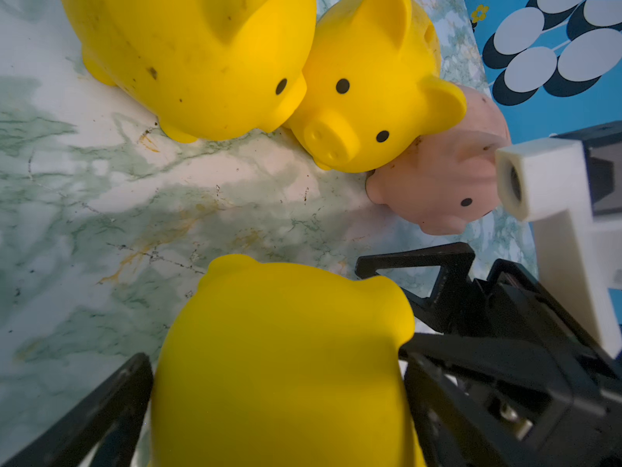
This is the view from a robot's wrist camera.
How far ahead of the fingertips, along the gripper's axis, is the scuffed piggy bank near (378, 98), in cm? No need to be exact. 10 cm.
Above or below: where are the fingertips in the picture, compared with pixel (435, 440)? The fingertips appear above pixel (435, 440) in the picture.
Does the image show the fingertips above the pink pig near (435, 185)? No.
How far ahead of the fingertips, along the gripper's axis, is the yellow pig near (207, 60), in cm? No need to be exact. 5 cm.
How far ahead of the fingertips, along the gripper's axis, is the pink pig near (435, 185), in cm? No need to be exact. 13 cm.
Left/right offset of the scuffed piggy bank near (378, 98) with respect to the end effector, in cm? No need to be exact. Looks like 6 cm right.
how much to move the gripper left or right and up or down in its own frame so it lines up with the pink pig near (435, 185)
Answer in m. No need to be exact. You'd move 0.12 m right and 0.02 m up.
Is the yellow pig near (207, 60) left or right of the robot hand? Left, I think.
